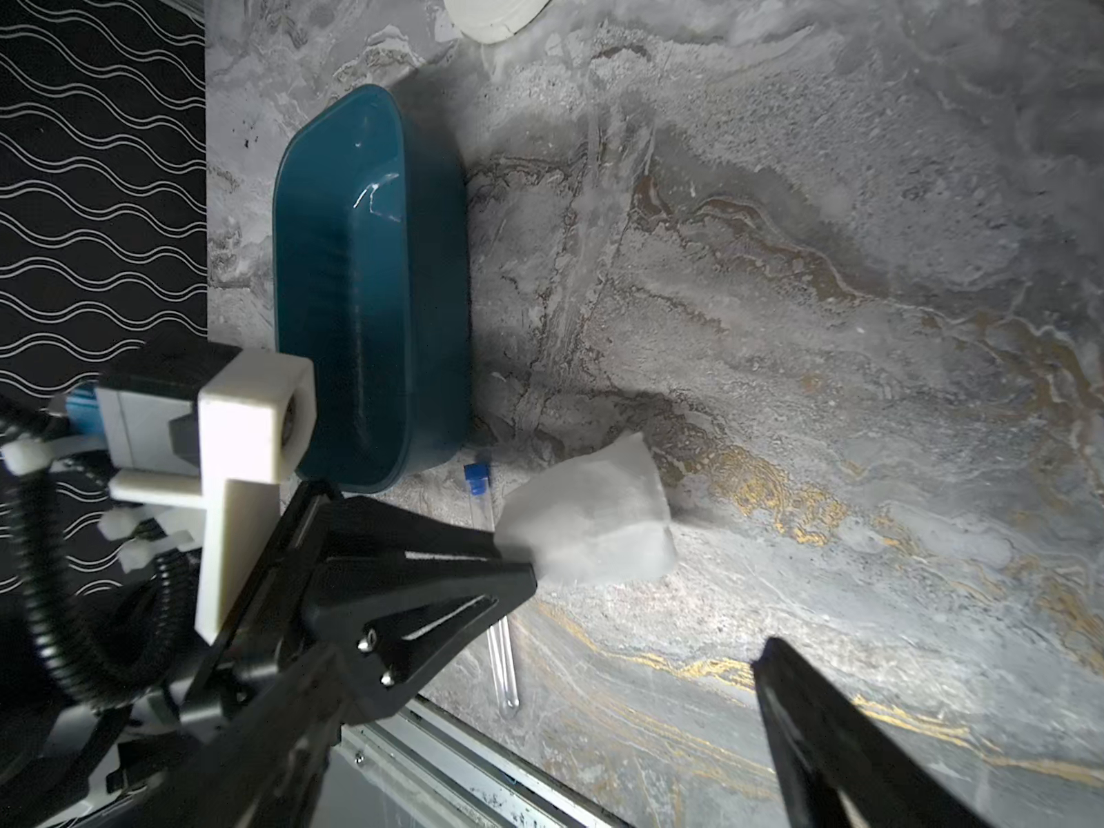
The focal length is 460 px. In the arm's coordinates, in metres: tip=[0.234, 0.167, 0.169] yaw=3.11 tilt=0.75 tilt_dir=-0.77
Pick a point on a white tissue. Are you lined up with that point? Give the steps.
White tissue: at (584, 521)
Spot straight below the gripper: (742, 523)
Offset right in the image ≈ -0.045 m
Offset up in the image ≈ 0.008 m
Image right, in the arm's axes = (cos(yaw), sin(yaw)) = (cos(3.11), sin(3.11)) = (-1.000, 0.032)
Image up, in the arm's axes = (-sin(yaw), cos(yaw)) = (-0.032, -1.000)
Move = offset right * image right + offset up * image up = -0.045 * (-1.000, 0.032) + 0.008 * (-0.032, -1.000) = (0.045, -0.009) m
Target = tip + move = (0.234, 0.167) + (0.045, -0.009) = (0.279, 0.158) m
Distance to move = sqrt(0.045^2 + (-0.009)^2) = 0.046 m
Lined up (within 0.02 m)? 0.046 >= 0.02, so no
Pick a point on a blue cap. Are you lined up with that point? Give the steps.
Blue cap: at (479, 470)
Spot straight below the gripper: (742, 523)
Offset right in the image ≈ -0.170 m
Offset up in the image ≈ 0.013 m
Image right, in the arm's axes = (cos(yaw), sin(yaw)) = (cos(3.11), sin(3.11)) = (-1.000, 0.032)
Image up, in the arm's axes = (-sin(yaw), cos(yaw)) = (-0.032, -1.000)
Move = offset right * image right + offset up * image up = -0.170 * (-1.000, 0.032) + 0.013 * (-0.032, -1.000) = (0.170, -0.018) m
Target = tip + move = (0.234, 0.167) + (0.170, -0.018) = (0.404, 0.149) m
Distance to move = sqrt(0.170^2 + (-0.018)^2) = 0.171 m
Lined up (within 0.02 m)? 0.171 >= 0.02, so no
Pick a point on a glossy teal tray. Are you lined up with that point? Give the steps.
Glossy teal tray: at (368, 185)
Spot straight below the gripper: (742, 523)
Offset right in the image ≈ -0.291 m
Offset up in the image ≈ 0.226 m
Image right, in the arm's axes = (cos(yaw), sin(yaw)) = (cos(3.11), sin(3.11)) = (-1.000, 0.032)
Image up, in the arm's axes = (-sin(yaw), cos(yaw)) = (-0.032, -1.000)
Move = offset right * image right + offset up * image up = -0.291 * (-1.000, 0.032) + 0.226 * (-0.032, -1.000) = (0.284, -0.235) m
Target = tip + move = (0.234, 0.167) + (0.284, -0.235) = (0.518, -0.068) m
Distance to move = sqrt(0.284^2 + (-0.235)^2) = 0.369 m
Lined up (within 0.02 m)? 0.369 >= 0.02, so no
